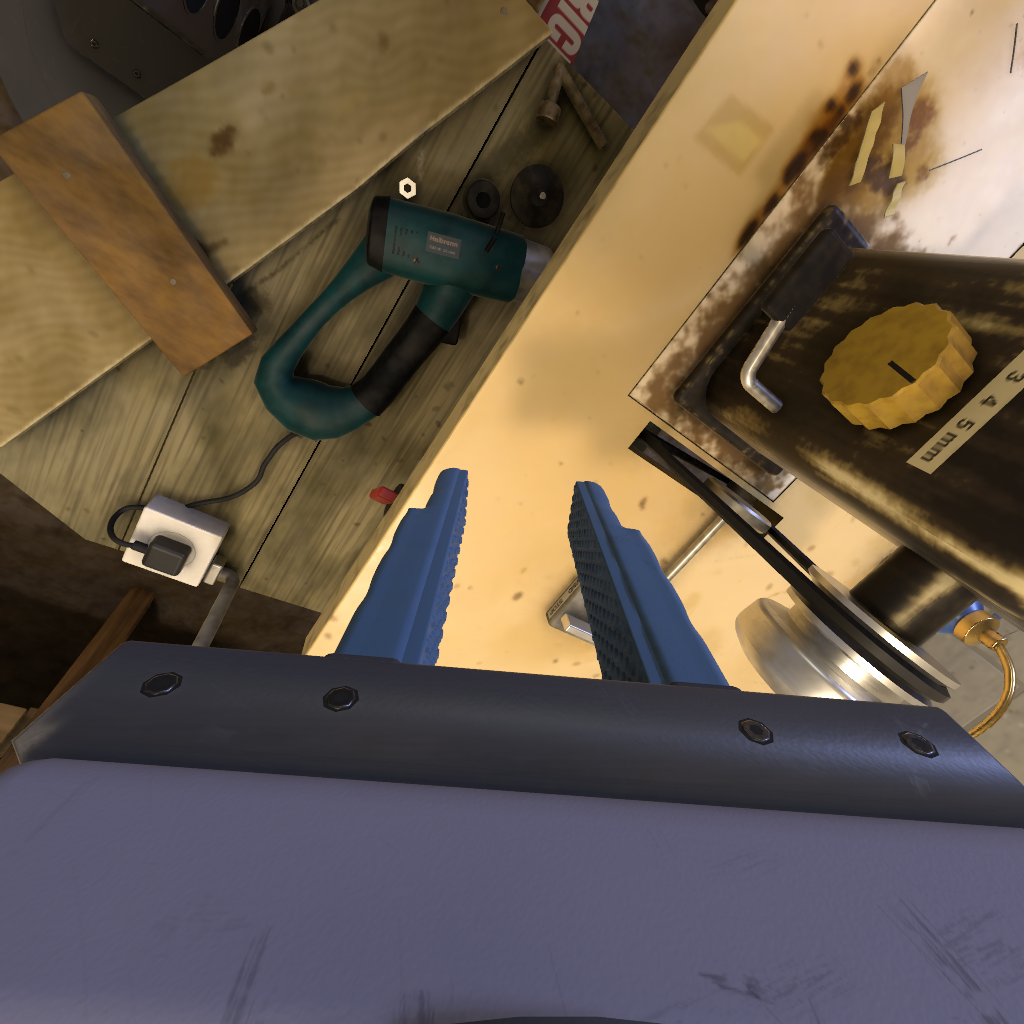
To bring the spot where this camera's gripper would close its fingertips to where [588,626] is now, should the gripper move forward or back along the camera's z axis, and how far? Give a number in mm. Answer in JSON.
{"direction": "forward", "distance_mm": 229}

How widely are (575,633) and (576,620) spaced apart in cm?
1.2

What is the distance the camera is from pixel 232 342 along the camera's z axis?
0.48 m

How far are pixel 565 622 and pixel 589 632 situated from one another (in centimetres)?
2.3

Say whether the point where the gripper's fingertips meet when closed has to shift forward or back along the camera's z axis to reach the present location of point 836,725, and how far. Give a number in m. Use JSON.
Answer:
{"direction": "back", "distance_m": 0.134}

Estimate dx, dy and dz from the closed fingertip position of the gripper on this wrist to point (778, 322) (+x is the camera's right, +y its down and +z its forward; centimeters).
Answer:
(13.6, -9.5, 5.5)

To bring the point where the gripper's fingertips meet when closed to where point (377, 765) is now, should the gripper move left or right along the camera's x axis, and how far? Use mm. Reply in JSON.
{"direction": "left", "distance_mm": 19}

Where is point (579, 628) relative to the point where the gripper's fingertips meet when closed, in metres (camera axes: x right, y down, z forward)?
(0.054, 0.102, 0.216)

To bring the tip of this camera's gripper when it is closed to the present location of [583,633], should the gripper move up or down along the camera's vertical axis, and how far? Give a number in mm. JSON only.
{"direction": "down", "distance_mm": 107}

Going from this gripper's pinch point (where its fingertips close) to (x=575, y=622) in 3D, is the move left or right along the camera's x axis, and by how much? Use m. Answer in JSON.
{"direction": "right", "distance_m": 0.051}

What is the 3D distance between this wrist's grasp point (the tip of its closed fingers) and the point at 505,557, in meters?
0.21

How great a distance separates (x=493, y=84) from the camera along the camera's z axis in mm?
453

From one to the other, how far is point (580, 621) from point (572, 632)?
0.02 metres

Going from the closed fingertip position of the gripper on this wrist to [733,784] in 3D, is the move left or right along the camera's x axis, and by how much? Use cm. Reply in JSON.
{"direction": "right", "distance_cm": 2.5}

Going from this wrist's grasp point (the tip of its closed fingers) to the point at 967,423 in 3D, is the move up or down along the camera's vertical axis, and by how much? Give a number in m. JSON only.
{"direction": "up", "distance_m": 0.032}

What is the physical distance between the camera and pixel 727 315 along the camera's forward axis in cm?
34.7

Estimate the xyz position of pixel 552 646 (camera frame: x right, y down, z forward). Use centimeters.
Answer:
(3.8, 12.8, 47.9)

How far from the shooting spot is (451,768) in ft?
0.20

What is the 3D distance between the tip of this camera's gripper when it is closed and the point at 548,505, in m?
0.19

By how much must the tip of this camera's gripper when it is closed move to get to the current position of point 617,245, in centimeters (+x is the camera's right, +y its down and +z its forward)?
(6.3, -16.2, 10.6)
